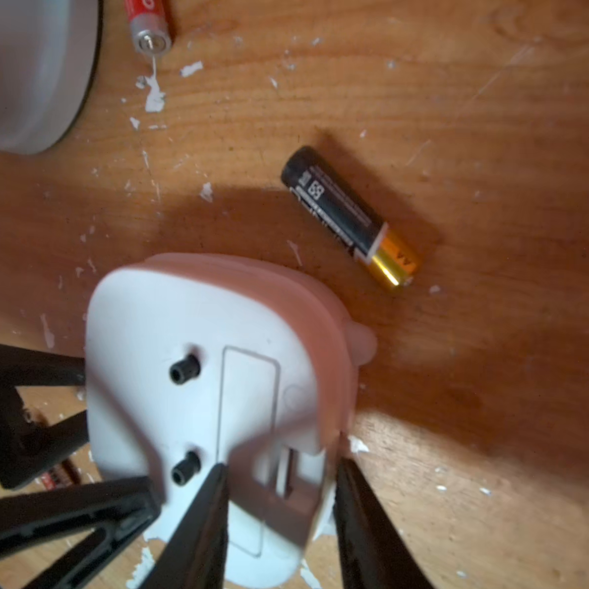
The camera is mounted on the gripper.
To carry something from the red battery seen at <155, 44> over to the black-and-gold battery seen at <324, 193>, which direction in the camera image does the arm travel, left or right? right
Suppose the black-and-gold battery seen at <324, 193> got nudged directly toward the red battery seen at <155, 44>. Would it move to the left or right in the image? left
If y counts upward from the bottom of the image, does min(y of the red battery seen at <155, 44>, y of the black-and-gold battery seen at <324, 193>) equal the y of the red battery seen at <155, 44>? no
